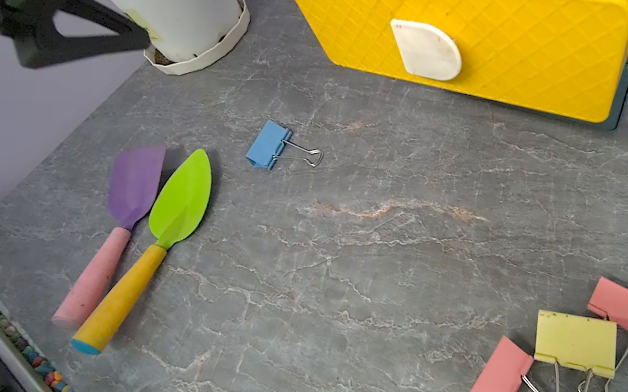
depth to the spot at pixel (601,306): 0.247 meters
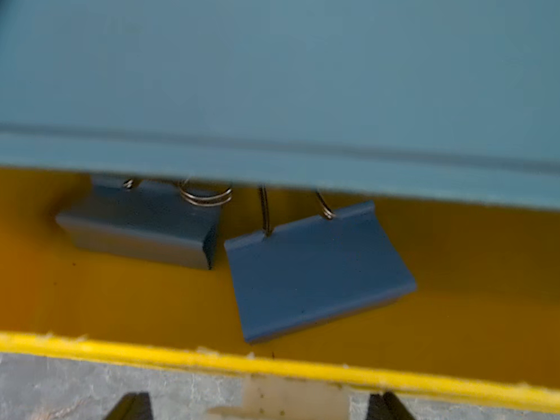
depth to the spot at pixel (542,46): 0.085 meters
